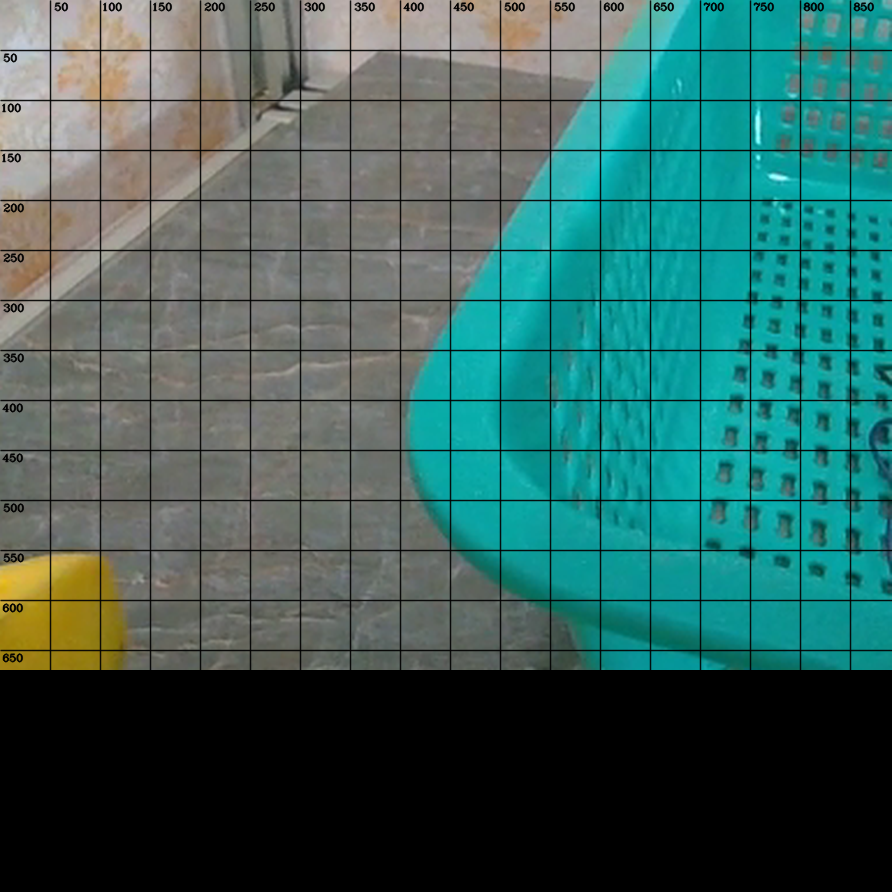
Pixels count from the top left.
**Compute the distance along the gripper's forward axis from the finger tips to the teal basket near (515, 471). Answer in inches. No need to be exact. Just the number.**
1

